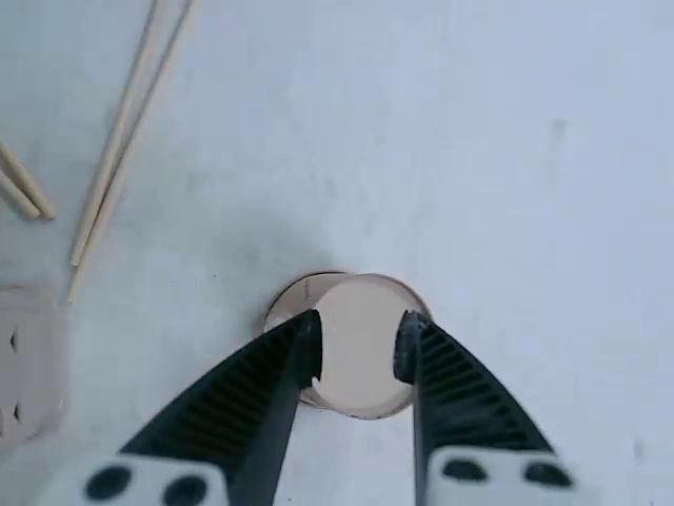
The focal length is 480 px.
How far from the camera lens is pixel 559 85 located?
31.7 cm

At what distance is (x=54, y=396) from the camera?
9.16 inches

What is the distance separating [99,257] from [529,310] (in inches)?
9.77

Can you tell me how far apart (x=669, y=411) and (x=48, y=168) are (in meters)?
0.403

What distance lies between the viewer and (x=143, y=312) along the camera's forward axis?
0.248 meters

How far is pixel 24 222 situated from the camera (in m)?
0.238

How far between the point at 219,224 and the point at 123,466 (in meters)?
0.192

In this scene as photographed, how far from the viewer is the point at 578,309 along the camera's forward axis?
0.305m

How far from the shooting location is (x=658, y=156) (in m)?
0.330

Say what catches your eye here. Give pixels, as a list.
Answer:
- lone cup (358, 384)

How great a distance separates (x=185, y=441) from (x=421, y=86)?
0.262 metres

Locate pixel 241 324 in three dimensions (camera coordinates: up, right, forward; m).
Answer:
(-0.042, -0.048, 0.259)

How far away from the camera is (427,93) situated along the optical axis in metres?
0.296

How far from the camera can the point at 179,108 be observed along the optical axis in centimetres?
26.4

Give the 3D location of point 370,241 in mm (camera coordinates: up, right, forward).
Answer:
(2, 23, 279)
